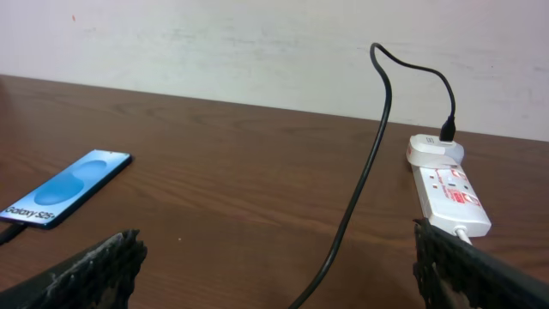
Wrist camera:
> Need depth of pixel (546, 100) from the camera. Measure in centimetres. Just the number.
50.1
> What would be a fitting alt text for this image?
A robot gripper's view of a wooden tabletop with electronics and a dark cable set against a pale wall.
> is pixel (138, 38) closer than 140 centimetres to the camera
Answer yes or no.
yes
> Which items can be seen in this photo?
A phone, a white power strip with a plug-in adapter, black cables and two dark gripper fingers are in view on and above a brown wooden table.
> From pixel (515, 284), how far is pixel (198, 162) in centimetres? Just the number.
41.5
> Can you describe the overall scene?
The camera looks across a dark brown wooden surface towards a plain, light-coloured wall. A blue-screened device lies on the left, while a white power strip with an adapter sits on the right, and a black cable loops up from the adapter and runs down towards the bottom of the view. Dark gripper fingers poke in from the lower left and lower right.
